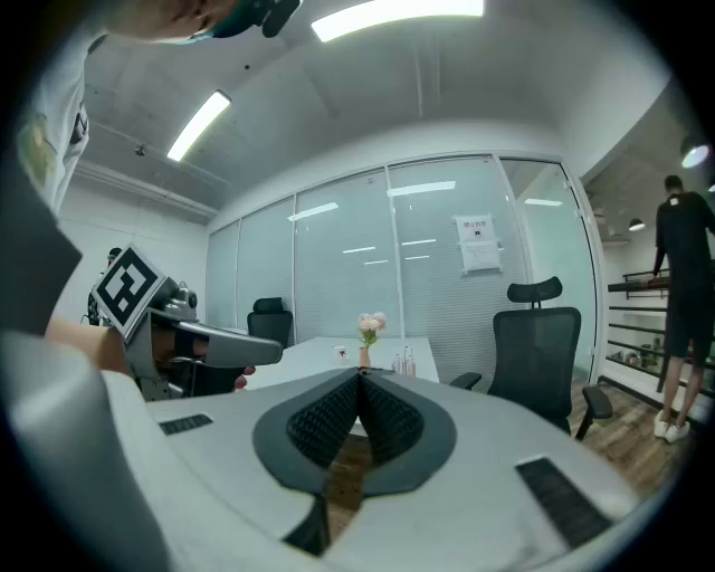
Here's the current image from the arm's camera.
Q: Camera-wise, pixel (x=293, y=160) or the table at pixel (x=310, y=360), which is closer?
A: the table at pixel (x=310, y=360)
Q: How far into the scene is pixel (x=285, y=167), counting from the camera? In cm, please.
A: about 207.6cm
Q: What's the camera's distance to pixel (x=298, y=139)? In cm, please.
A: about 202.9cm
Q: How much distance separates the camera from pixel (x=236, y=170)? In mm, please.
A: about 2582mm
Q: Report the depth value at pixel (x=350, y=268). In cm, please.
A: about 159.2cm
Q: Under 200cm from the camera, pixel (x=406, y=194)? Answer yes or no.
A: yes
